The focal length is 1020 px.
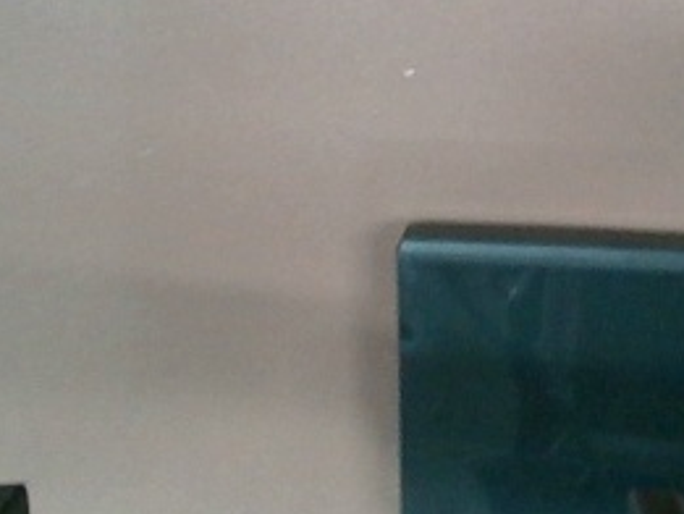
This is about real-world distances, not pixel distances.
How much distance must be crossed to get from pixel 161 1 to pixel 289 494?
0.442ft

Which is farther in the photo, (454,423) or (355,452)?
(355,452)

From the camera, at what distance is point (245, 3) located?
9.23 inches

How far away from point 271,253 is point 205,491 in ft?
0.24

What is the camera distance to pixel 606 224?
0.24m

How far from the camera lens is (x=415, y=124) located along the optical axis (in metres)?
0.24

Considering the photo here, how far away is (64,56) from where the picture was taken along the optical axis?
0.817 feet

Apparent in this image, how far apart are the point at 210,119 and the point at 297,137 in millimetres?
22

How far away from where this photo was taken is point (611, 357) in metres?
0.23

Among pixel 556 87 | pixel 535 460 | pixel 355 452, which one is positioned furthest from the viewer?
pixel 355 452

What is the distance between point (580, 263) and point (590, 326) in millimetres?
15

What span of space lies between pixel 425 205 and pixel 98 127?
84 millimetres

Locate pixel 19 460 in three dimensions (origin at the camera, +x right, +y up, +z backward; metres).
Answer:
(-0.090, -0.056, -0.297)

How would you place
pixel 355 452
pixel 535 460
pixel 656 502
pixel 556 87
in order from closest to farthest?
pixel 656 502 → pixel 556 87 → pixel 535 460 → pixel 355 452

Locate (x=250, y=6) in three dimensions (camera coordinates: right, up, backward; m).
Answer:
(-0.021, 0.059, -0.235)

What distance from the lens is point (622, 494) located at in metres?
0.25

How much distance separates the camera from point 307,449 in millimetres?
276

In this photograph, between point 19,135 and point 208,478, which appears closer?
point 19,135

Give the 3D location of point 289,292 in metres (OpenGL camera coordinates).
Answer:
(-0.013, -0.008, -0.260)

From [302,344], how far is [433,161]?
0.198 feet

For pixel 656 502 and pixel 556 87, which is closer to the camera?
pixel 656 502

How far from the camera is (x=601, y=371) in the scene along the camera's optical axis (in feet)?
0.78

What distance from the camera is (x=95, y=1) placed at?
0.24 metres
